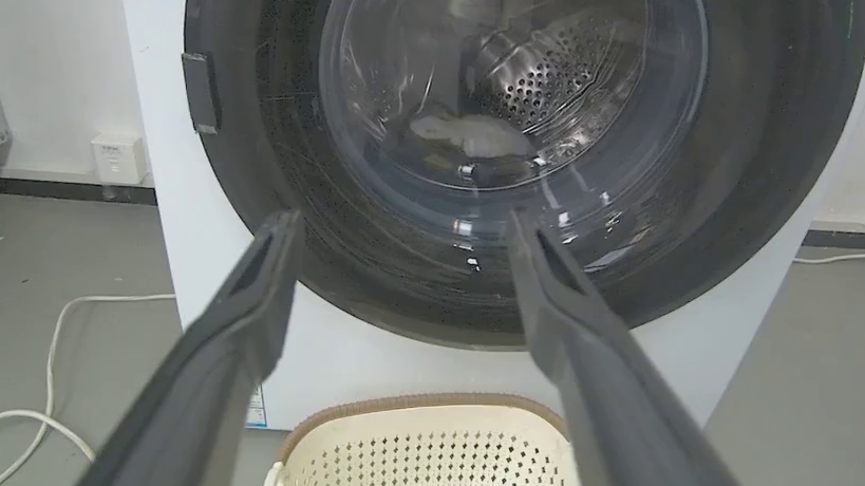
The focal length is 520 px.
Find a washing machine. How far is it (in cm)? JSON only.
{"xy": [478, 21], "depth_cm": 43.1}
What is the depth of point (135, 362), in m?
0.753
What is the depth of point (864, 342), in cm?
86.2
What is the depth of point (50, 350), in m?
0.767
